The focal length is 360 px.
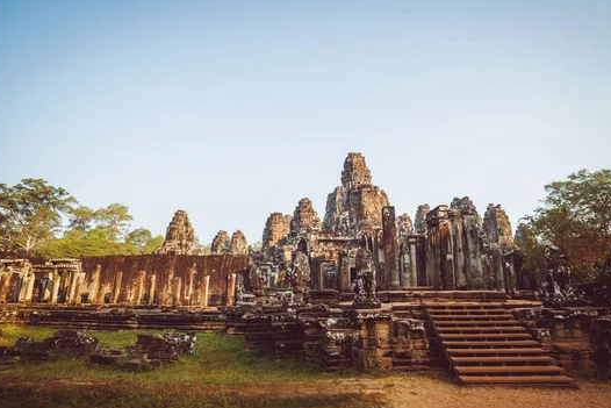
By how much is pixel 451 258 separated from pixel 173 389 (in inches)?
429

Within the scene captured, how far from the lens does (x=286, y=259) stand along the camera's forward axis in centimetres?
2728

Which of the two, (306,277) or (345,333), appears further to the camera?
(306,277)

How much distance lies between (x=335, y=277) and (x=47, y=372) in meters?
15.4

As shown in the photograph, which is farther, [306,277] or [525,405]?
[306,277]

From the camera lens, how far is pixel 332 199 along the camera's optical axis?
4879cm

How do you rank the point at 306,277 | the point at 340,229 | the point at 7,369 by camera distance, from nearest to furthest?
the point at 7,369 < the point at 306,277 < the point at 340,229

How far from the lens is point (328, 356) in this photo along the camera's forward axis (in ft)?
23.1

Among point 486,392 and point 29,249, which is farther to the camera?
point 29,249

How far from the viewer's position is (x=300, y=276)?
12.0m

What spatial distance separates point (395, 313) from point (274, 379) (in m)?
2.84

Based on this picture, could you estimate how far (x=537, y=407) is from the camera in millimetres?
4875

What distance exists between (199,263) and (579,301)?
19.9 meters

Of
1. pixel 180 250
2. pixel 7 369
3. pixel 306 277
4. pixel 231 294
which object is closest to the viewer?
pixel 7 369

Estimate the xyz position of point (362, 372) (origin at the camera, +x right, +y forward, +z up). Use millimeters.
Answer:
(1099, 6678, -3216)

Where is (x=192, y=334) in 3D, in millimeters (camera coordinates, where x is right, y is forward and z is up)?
(-3048, 9598, -3526)

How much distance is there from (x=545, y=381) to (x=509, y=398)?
3.58ft

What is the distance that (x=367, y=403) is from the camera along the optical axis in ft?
16.3

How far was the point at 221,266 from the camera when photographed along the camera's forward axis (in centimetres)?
2305

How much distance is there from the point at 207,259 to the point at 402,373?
18.5 meters

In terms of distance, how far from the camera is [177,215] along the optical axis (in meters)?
33.3

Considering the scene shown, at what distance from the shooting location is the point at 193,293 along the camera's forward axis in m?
22.2

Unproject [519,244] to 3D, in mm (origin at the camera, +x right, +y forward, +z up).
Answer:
(16757, 27342, -3215)
